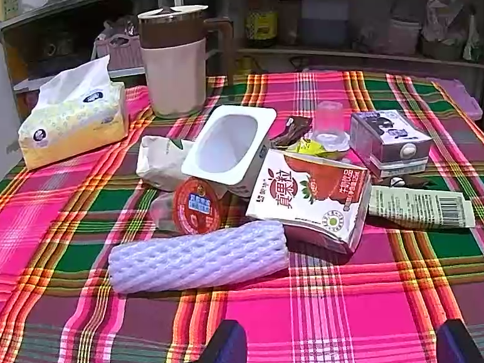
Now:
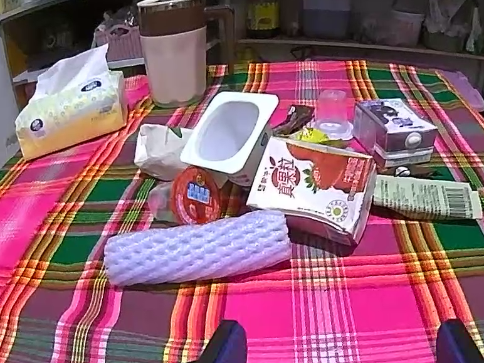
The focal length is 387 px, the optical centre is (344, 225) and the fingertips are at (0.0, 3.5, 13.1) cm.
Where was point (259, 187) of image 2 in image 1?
[258, 198]
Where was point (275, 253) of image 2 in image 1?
[273, 262]
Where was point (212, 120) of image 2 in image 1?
[212, 132]
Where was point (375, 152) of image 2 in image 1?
[371, 163]
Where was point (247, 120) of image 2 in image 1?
[246, 133]
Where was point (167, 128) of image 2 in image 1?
[167, 139]
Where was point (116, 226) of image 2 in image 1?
[119, 235]
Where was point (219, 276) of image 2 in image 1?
[220, 284]
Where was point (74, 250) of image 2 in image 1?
[78, 258]
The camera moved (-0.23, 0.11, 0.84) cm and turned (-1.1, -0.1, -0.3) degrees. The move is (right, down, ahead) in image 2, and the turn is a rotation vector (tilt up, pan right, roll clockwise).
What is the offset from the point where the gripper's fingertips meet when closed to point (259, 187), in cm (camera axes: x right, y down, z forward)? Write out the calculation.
In image 1: (258, 198)
Lens distortion: small
Without the rotation = (258, 198) rotated by (1.1, 0.1, 0.3) degrees = (259, 190)
Parallax in y = 190 − 187 = 3 px, too small to triangulate
Depth ≈ 23.9 cm
Right of the camera = (x − centre x) × depth / focal length = (259 − 344) × 23.9 / 387 = -5.2 cm
Down from the camera = (y − centre y) × depth / focal length = (187 − 225) × 23.9 / 387 = -2.3 cm
From the fingertips = (right, down, depth) − fingertips = (-5.2, -2.3, 23.9) − (0.0, 3.5, 13.1) = (-5.2, -5.8, 10.8) cm
Would the fingertips close on that exact spot? no
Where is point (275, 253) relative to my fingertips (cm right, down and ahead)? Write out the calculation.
In image 1: (273, 262)
Lens distortion: small
Without the rotation = (273, 262) rotated by (1.1, 0.1, 0.3) degrees = (274, 254)
Parallax in x = 274 − 275 = -1 px, too small to triangulate
Depth ≈ 22.2 cm
Right of the camera = (x − centre x) × depth / focal length = (275 − 344) × 22.2 / 387 = -4.0 cm
Down from the camera = (y − centre y) × depth / focal length = (253 − 225) × 22.2 / 387 = 1.6 cm
From the fingertips = (right, down, depth) − fingertips = (-4.0, 1.6, 22.2) − (0.0, 3.5, 13.1) = (-4.0, -1.9, 9.1) cm
Would the fingertips close on that exact spot? no
